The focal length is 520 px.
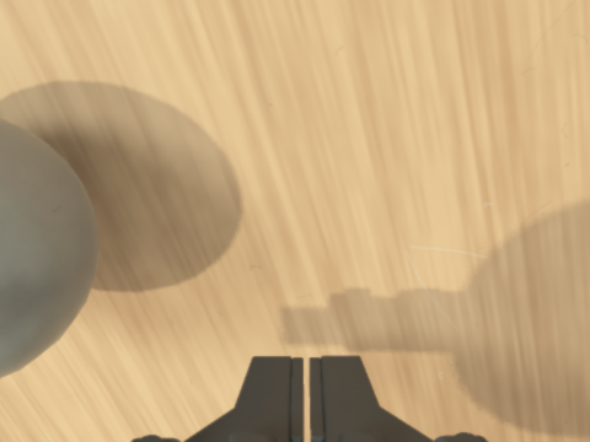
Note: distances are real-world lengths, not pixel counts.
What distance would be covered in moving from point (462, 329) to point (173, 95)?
0.080 m

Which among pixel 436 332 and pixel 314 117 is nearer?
pixel 314 117

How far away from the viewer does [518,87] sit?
0.303 ft

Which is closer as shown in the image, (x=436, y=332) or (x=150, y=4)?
(x=150, y=4)

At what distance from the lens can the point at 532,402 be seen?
4.96 inches

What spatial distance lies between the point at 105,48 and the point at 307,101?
0.037 m

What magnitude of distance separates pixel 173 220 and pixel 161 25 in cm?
3.8

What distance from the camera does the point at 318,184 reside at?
102 mm

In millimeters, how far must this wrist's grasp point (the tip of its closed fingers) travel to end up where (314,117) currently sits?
49

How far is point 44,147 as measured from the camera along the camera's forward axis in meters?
0.084

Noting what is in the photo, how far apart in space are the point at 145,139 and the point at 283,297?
45 mm

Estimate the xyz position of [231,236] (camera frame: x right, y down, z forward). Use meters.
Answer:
(-0.013, 0.003, 0.109)

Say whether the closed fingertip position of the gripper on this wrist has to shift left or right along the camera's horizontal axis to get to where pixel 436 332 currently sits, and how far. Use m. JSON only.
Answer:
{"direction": "right", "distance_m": 0.030}

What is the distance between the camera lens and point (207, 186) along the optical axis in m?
0.104

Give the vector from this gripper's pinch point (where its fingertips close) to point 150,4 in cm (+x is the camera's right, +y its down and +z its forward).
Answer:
(-2.7, -6.7, -0.9)

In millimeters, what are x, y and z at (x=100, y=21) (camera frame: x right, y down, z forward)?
(-34, -35, 90)

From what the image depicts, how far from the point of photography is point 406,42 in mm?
90

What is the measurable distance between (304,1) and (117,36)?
3.3cm

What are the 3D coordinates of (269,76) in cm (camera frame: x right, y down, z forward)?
(-0.5, -2.6, 9.3)

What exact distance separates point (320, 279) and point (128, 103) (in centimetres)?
5.3

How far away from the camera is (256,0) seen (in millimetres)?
88

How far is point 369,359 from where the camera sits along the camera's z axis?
0.400ft

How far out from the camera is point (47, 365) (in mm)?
127
